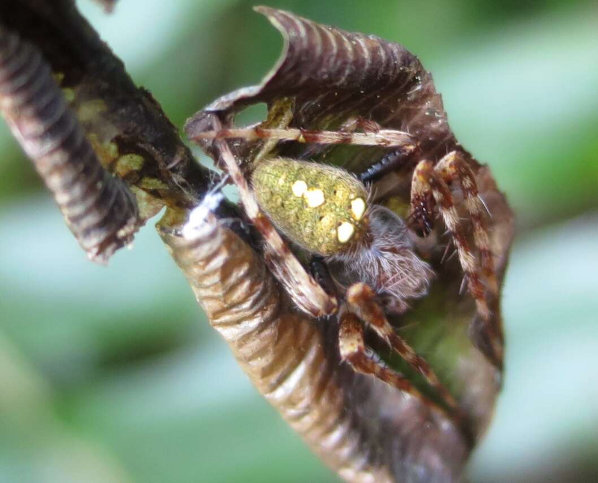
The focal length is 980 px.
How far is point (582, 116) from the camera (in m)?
0.063
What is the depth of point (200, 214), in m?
0.041
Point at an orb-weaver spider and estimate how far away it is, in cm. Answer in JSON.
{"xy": [356, 234], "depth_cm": 5.0}
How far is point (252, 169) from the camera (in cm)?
4.7
